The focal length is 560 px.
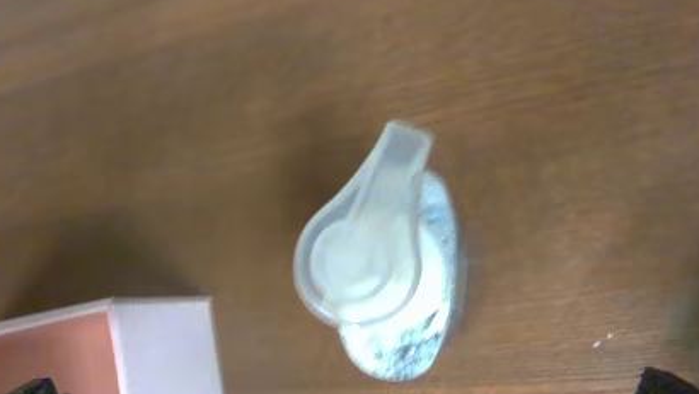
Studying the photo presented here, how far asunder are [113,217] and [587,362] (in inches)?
11.78

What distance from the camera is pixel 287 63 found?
0.349 metres

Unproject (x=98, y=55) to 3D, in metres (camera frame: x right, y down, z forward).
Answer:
(-0.180, -0.101, 0.389)

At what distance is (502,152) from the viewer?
1.006 ft

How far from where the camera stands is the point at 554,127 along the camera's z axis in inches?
11.87

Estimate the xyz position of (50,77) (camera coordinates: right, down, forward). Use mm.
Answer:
(-220, -88, 397)

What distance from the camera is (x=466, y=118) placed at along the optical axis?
31.4 cm

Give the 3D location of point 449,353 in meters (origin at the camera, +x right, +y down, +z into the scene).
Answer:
(0.053, 0.084, 0.297)

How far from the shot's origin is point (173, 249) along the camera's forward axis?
1.148 feet

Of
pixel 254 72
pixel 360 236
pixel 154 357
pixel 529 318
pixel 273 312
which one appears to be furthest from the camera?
pixel 254 72

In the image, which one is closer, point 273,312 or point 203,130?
point 273,312

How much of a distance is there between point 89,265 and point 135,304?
0.120m

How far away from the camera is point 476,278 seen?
30.0cm

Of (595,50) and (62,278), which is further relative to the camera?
(62,278)

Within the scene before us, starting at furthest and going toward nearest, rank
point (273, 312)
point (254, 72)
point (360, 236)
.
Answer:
point (254, 72)
point (273, 312)
point (360, 236)

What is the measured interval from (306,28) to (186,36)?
8.6 centimetres

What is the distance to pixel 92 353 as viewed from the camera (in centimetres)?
35.1

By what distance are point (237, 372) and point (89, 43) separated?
0.256m

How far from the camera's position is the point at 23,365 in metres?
0.364

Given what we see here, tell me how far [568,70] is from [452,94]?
0.204 feet

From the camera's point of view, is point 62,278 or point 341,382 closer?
point 341,382

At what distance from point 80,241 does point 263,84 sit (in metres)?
0.165

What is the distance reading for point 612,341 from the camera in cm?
27.8
